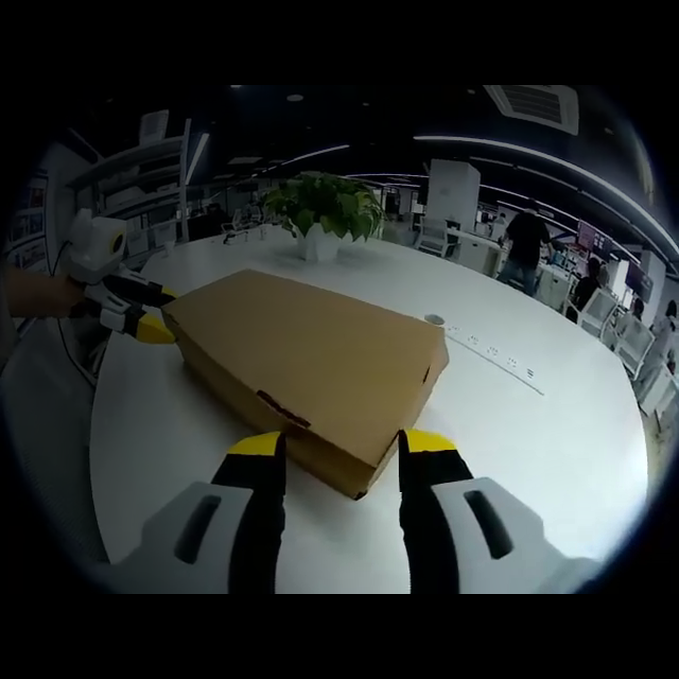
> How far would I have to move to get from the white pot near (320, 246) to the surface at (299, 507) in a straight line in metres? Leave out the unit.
0.670
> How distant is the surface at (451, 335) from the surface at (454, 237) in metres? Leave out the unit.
3.124
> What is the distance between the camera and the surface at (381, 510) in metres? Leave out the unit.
0.137
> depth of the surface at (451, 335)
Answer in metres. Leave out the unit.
0.358
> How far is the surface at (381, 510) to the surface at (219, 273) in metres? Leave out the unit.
0.704
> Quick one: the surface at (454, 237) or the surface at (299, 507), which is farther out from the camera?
surface at (454, 237)
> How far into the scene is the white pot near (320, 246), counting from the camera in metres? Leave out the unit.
0.661
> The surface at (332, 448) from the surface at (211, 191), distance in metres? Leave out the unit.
7.707
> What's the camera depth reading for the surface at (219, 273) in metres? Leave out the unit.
0.602
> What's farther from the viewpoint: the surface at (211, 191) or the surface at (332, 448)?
surface at (211, 191)
